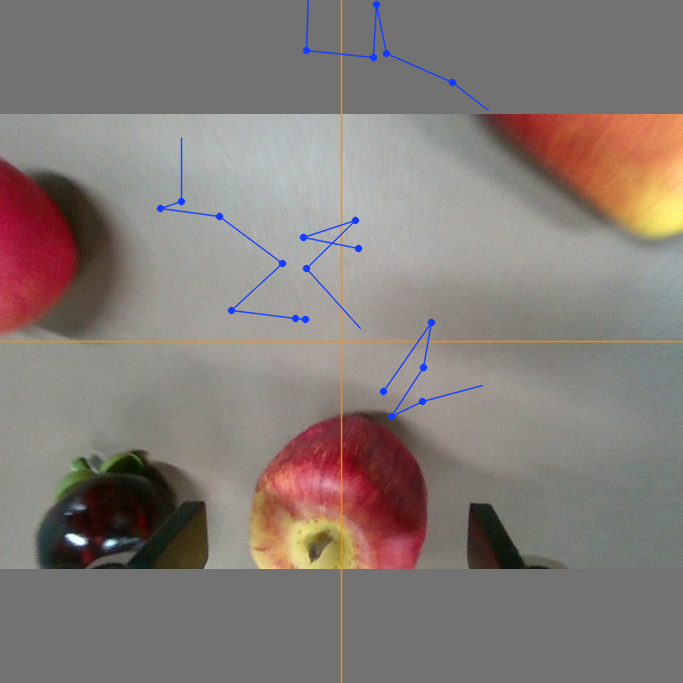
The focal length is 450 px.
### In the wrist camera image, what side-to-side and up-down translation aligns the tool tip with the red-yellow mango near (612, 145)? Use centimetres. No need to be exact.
The move is 8 cm to the right and 13 cm up.

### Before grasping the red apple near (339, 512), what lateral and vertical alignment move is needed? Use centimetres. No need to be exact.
Roughly 0 cm to the right and 1 cm up.

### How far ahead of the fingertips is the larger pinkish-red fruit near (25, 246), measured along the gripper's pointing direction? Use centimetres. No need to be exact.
About 2 cm.

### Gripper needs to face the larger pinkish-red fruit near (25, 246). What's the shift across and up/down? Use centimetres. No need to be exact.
Translate 13 cm to the left and 11 cm up.

